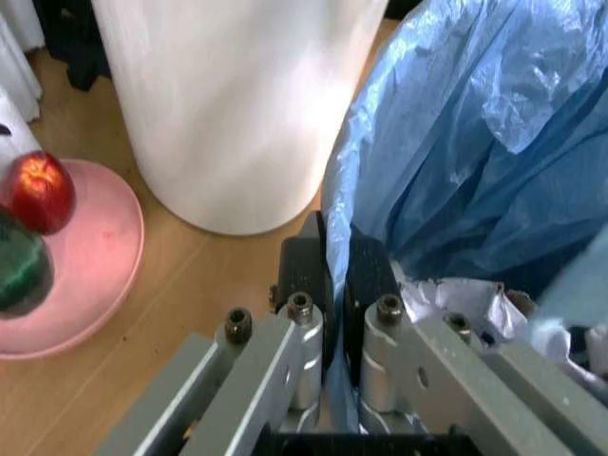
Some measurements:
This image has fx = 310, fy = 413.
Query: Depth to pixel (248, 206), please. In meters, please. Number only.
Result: 0.442
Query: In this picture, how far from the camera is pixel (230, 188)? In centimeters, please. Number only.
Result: 41.2
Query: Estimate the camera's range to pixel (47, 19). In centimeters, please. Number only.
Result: 53.8
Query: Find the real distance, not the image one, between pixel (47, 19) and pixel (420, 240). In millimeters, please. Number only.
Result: 680
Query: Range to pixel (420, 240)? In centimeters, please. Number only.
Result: 26.1
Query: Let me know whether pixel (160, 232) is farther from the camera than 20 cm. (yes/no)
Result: Yes
